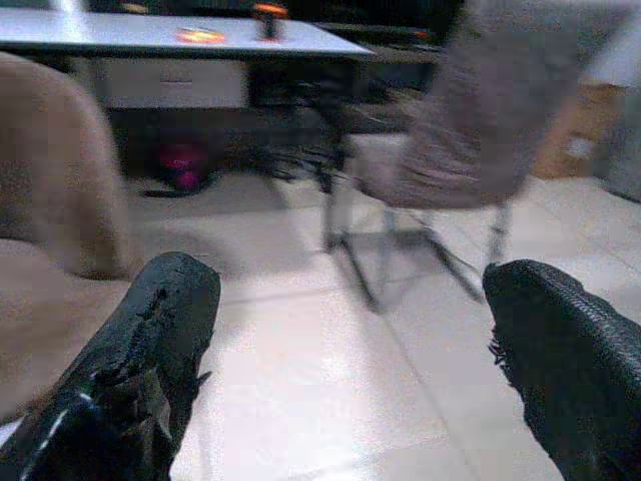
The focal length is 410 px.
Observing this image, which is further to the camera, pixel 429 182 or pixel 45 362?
pixel 429 182

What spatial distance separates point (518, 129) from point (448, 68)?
0.218 metres

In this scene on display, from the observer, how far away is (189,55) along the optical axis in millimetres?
973

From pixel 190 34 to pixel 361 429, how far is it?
1.087 meters

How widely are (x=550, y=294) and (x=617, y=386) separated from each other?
0.022 metres

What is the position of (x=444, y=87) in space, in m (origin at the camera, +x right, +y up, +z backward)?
(0.258, 0.311, -0.840)

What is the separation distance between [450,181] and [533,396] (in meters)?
0.943

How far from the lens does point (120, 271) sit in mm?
742

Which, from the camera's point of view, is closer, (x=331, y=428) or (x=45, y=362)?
(x=45, y=362)

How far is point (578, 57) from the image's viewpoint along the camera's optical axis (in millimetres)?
812

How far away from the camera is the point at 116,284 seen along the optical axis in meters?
0.757

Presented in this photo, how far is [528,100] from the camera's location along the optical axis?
84.9cm

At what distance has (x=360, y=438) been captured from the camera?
0.915m

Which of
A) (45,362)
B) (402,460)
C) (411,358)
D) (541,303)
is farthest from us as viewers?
(411,358)

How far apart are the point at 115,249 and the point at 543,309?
29.51 inches

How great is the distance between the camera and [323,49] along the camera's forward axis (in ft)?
3.461

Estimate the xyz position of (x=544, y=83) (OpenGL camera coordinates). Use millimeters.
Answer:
(463, 318, -832)

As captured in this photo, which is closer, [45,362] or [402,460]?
[45,362]

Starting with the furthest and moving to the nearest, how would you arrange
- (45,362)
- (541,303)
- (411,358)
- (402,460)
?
1. (411,358)
2. (402,460)
3. (45,362)
4. (541,303)

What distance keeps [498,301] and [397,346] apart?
109.4cm

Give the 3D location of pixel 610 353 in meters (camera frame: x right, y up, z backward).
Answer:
(0.045, -0.018, -0.063)

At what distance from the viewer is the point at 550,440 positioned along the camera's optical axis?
0.260 feet

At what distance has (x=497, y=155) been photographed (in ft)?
3.056
